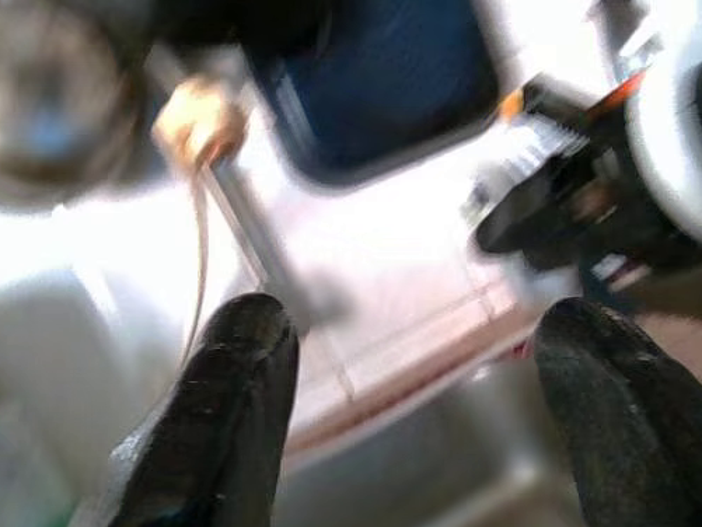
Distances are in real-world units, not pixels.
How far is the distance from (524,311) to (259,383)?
0.54 meters

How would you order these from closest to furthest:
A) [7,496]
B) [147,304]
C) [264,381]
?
[264,381] < [7,496] < [147,304]

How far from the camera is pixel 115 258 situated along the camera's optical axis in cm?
58.2

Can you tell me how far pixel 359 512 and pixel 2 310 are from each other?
15.78 inches

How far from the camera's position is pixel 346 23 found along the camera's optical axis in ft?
1.88

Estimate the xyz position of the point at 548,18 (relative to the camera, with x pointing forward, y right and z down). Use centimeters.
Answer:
(66.7, 23.4, -28.9)

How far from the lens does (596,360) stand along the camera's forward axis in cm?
8.0

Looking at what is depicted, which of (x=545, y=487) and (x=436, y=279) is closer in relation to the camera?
(x=545, y=487)

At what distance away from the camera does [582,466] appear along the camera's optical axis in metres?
0.08

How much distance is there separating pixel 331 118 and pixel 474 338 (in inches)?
10.86

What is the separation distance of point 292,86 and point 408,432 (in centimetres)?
36.0

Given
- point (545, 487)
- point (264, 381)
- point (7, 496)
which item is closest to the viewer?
point (264, 381)

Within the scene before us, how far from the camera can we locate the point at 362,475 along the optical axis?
537 millimetres

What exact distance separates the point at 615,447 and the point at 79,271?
0.59 m

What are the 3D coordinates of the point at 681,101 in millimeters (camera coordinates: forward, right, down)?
(151, 90, -44)

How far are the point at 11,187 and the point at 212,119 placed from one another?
0.18 metres

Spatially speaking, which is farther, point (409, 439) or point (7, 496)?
point (409, 439)

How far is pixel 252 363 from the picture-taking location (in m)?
0.07

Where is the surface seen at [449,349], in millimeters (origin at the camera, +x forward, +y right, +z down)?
(608, 107, 94)

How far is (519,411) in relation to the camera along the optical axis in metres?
0.54

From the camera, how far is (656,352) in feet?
0.24

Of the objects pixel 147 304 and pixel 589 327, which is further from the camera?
pixel 147 304

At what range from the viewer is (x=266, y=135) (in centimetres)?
60.3
